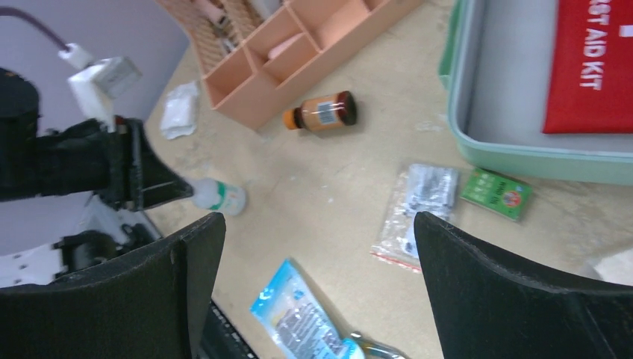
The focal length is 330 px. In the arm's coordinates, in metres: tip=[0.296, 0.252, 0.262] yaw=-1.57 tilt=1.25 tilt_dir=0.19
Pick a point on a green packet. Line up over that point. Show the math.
Green packet: pixel (493, 191)
Where the gripper would land: (434, 255)
Offset right in the image ≈ 0.069 m
Offset up in the image ≈ 0.059 m
Image right, in the arm's axes = (cos(yaw), sin(yaw)) = (cos(-1.57), sin(-1.57)) = (0.001, -1.000)
Image up, in the arm's axes = (-sin(yaw), cos(yaw)) = (1.000, 0.001)
Move = offset right × image right + offset up × image up = 0.069 × (0.001, -1.000) + 0.059 × (1.000, 0.001) = (0.059, -0.069) m
Goal = tip + move = (0.296, 0.252) + (0.059, -0.069) = (0.355, 0.183) m
Length of the move = √(0.059² + (-0.069)²) = 0.091 m
Lined up already (within 0.02 m)? 0.091 ≥ 0.02, so no
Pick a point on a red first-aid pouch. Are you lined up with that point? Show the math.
Red first-aid pouch: pixel (590, 100)
Where the gripper would land: (434, 255)
Offset right in the image ≈ 0.158 m
Offset up in the image ≈ 0.127 m
Image right, in the arm's axes = (cos(yaw), sin(yaw)) = (cos(-1.57), sin(-1.57)) = (0.001, -1.000)
Image up, in the arm's axes = (-sin(yaw), cos(yaw)) = (1.000, 0.001)
Move = offset right × image right + offset up × image up = 0.158 × (0.001, -1.000) + 0.127 × (1.000, 0.001) = (0.127, -0.158) m
Goal = tip + move = (0.296, 0.252) + (0.127, -0.158) = (0.423, 0.094) m
Length of the move = √(0.127² + (-0.158)²) = 0.203 m
Lined up (within 0.02 m)? 0.203 ≥ 0.02, so no
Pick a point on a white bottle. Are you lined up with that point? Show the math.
White bottle: pixel (220, 197)
Where the gripper would land: (434, 255)
Offset right in the image ≈ -0.274 m
Offset up in the image ≈ 0.089 m
Image right, in the arm's axes = (cos(yaw), sin(yaw)) = (cos(-1.57), sin(-1.57)) = (0.001, -1.000)
Image up, in the arm's axes = (-sin(yaw), cos(yaw)) = (1.000, 0.001)
Move = offset right × image right + offset up × image up = -0.274 × (0.001, -1.000) + 0.089 × (1.000, 0.001) = (0.089, 0.274) m
Goal = tip + move = (0.296, 0.252) + (0.089, 0.274) = (0.385, 0.526) m
Length of the move = √(0.089² + 0.274²) = 0.288 m
Lined up (within 0.02 m)? 0.288 ≥ 0.02, so no
